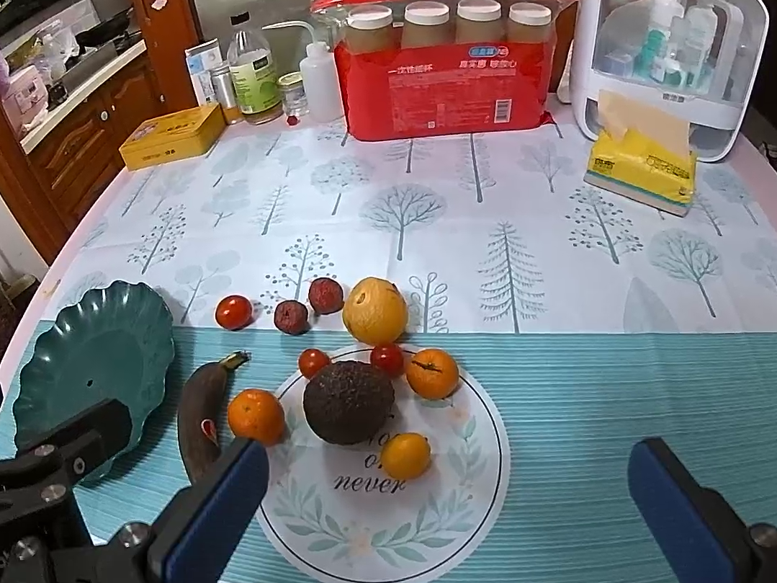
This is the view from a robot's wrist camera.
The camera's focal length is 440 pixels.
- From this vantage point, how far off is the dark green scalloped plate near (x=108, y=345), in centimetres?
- About 36.9 cm.
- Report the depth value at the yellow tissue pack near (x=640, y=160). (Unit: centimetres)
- About 45.9 cm.
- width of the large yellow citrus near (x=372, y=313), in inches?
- About 2.1 in.
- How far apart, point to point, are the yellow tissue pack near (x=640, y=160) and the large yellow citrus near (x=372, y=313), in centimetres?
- About 35.5 cm.
